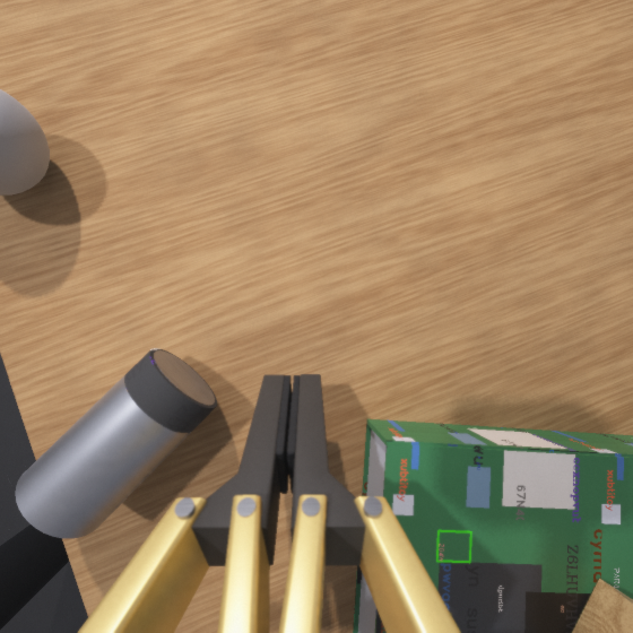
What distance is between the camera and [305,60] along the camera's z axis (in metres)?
0.15

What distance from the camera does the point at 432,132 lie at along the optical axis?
0.516 feet

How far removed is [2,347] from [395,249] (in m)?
0.18

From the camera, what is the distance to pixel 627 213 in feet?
0.53

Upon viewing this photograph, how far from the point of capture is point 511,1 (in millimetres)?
165

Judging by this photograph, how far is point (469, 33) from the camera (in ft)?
0.53

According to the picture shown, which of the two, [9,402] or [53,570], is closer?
[53,570]

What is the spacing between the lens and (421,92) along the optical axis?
0.16m

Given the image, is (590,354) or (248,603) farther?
(590,354)

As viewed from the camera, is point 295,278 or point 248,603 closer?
point 248,603

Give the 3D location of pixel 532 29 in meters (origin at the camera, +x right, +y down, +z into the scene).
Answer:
(0.111, -0.147, 0.165)

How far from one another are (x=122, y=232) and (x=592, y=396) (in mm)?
231

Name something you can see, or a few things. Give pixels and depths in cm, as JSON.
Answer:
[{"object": "book", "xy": [504, 519], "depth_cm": 11.5}, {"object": "battery", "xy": [114, 447], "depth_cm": 10.6}]

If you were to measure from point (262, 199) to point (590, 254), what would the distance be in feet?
0.53

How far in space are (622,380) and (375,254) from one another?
0.13 m

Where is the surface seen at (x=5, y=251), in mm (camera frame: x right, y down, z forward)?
(-134, -28, 139)

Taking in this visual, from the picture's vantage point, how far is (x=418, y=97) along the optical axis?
6.22 inches

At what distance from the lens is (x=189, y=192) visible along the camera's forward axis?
5.77 inches
